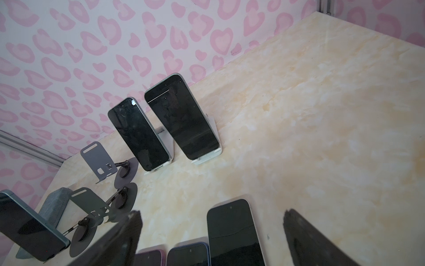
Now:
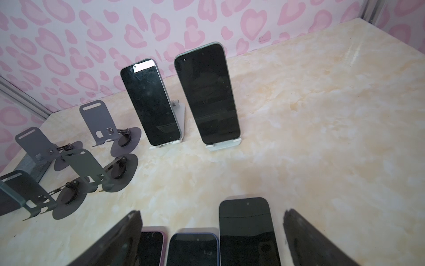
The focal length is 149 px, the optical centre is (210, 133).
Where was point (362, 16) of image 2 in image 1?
[319, 9]
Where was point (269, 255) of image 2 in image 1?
[252, 252]
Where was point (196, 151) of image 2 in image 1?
[185, 168]
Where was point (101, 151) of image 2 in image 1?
[106, 186]
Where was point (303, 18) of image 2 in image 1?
[266, 25]
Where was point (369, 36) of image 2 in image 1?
[326, 26]
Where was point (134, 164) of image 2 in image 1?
[134, 192]
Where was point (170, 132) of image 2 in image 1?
[159, 156]
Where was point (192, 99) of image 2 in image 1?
[167, 123]
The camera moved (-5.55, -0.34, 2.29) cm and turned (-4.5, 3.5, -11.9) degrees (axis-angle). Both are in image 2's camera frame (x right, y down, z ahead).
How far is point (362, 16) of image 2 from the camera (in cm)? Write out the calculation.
Same point in image 1: (319, 9)
Lens distortion: small, but non-square pixels can throw off triangulation
Depth by eye ≈ 40.5 cm
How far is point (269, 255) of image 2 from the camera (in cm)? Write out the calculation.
Same point in image 1: (252, 252)
Lens distortion: small, but non-square pixels can throw off triangulation
Depth by eye ≈ 17.2 cm
